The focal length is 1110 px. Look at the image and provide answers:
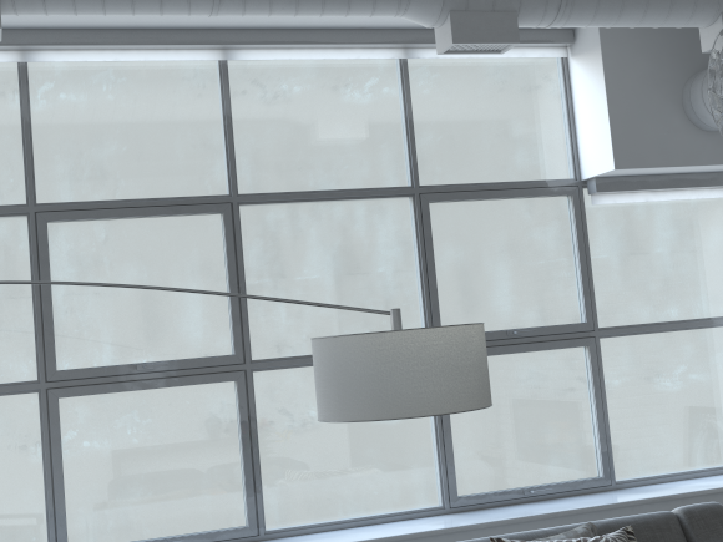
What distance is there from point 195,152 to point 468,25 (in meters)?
18.2

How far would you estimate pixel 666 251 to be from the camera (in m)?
26.9

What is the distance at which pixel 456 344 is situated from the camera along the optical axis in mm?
2581

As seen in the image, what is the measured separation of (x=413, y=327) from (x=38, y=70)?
31.7ft

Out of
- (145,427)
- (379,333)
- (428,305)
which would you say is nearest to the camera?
(379,333)

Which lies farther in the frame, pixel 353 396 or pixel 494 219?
pixel 494 219

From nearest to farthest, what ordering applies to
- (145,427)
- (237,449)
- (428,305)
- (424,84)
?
(428,305), (145,427), (237,449), (424,84)

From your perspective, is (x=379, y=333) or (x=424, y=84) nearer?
(x=379, y=333)

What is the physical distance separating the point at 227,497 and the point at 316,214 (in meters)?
5.99

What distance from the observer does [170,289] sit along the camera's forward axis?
114 inches

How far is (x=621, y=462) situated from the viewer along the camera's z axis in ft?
85.8

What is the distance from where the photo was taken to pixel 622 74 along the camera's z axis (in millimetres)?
5439

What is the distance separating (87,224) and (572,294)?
11.7 m

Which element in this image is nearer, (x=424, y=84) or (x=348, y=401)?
(x=348, y=401)

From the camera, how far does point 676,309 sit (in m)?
26.3

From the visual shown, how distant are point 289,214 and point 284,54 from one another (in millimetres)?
17264

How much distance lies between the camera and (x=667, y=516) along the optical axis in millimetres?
4388

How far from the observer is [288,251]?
2293 centimetres

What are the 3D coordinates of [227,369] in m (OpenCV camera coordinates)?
(-0.61, 0.45, 5.02)

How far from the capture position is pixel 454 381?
2.57m

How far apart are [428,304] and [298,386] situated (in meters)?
17.2

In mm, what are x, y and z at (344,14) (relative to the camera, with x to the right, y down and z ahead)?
(-67, -1017, 4347)

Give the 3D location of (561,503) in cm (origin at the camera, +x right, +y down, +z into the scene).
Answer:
(95, 110, 530)
